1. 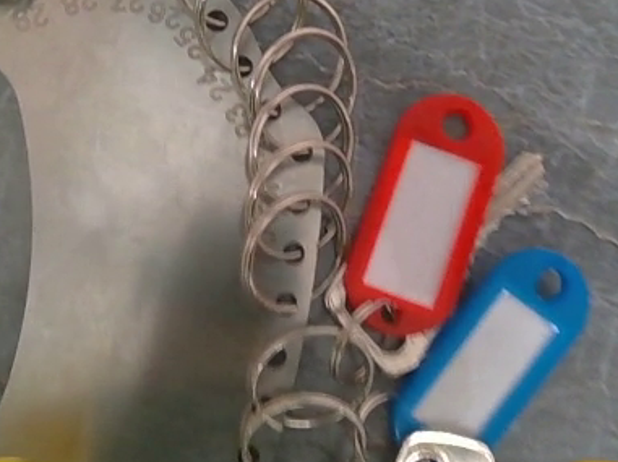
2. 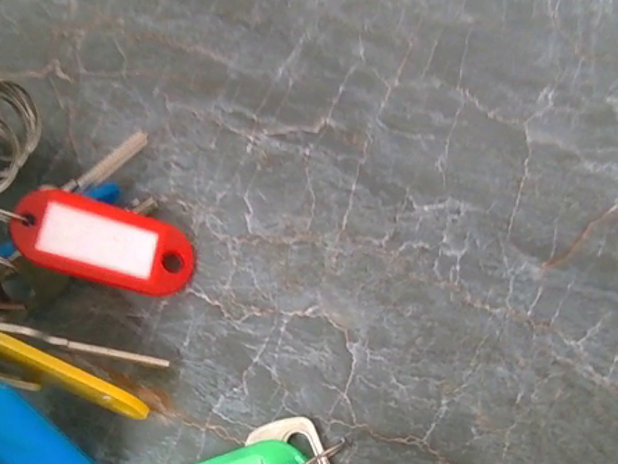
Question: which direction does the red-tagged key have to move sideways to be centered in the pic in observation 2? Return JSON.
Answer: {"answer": "right"}

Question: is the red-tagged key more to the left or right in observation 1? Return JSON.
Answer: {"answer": "right"}

